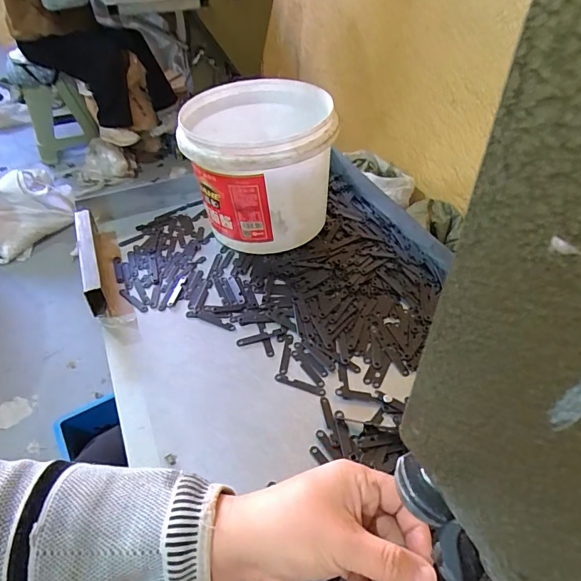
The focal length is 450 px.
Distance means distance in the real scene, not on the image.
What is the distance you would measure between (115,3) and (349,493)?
2.00 metres

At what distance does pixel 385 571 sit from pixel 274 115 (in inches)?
21.22

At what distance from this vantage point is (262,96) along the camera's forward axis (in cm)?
59.7

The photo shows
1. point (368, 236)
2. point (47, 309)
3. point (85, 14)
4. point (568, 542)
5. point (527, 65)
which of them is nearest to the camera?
point (527, 65)

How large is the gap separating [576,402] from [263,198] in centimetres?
46.5

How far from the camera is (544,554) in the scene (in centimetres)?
9.3

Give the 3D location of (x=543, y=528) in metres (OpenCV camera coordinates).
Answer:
(0.052, 0.049, 0.091)

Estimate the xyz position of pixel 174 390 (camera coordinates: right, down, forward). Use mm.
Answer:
(-112, 96, 432)

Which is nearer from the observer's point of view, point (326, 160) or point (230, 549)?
point (230, 549)

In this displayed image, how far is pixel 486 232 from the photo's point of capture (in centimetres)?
8.0

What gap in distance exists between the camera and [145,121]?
7.947 ft

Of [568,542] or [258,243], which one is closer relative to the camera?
[568,542]

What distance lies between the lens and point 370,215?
63.0cm

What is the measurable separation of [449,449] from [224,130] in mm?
574

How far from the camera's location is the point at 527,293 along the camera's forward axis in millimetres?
76

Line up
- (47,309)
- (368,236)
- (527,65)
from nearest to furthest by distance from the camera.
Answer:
(527,65) < (368,236) < (47,309)

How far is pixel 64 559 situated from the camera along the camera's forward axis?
26.3 centimetres

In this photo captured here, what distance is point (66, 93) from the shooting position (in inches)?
89.82

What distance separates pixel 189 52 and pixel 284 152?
2.11m

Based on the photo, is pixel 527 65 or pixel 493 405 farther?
pixel 493 405

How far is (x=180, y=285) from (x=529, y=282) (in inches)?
19.58

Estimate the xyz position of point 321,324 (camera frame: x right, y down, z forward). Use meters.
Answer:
(0.034, 0.037, 0.490)

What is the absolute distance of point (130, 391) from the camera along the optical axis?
1.419 feet
